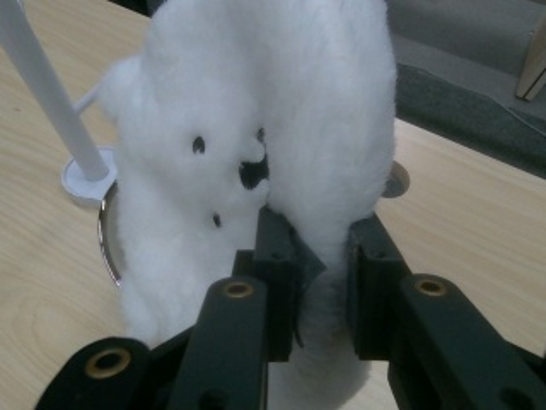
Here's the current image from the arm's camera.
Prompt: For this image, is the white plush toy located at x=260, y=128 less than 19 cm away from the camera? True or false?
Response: true

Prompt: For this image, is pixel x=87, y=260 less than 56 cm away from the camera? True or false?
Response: true

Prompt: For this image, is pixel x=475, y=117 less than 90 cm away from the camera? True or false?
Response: false

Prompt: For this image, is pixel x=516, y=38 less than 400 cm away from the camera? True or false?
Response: true

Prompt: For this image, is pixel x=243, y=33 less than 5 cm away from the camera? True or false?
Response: false

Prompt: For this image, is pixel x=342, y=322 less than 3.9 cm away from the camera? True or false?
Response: false

